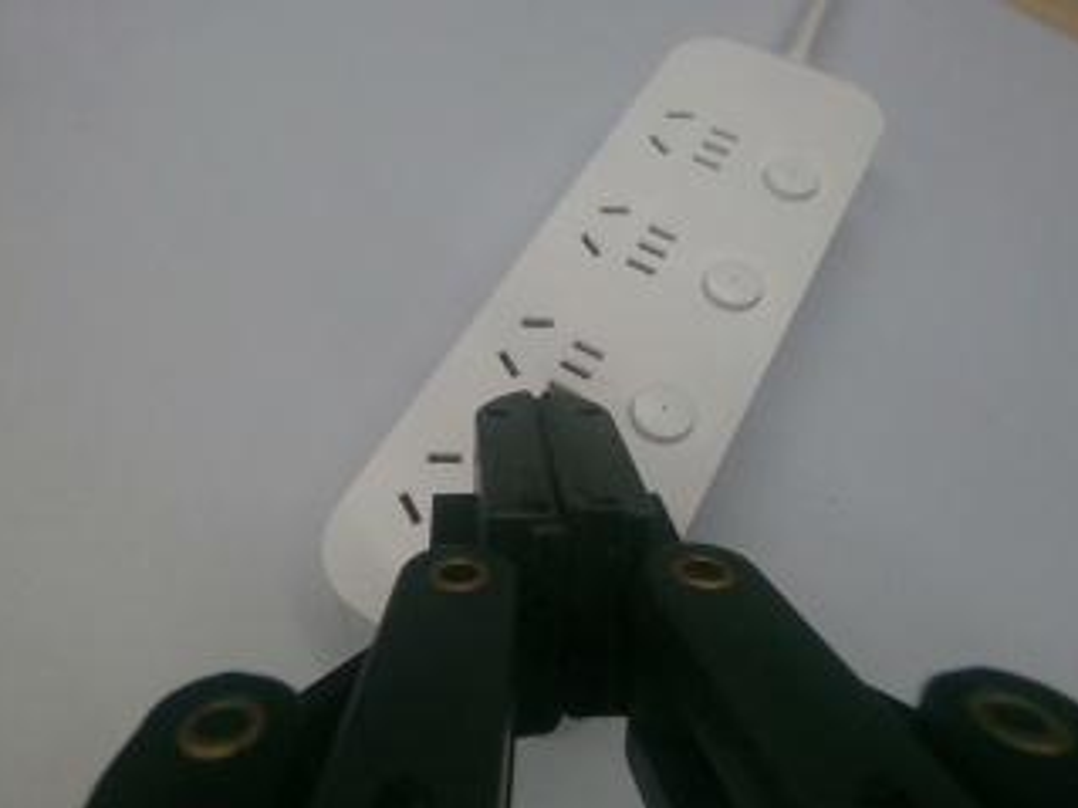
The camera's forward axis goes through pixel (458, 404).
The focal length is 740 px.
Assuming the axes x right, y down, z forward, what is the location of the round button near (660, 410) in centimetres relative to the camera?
(4.6, 0.1, 16.6)

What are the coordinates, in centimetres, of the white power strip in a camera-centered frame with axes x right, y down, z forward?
(4.4, -2.3, 18.0)

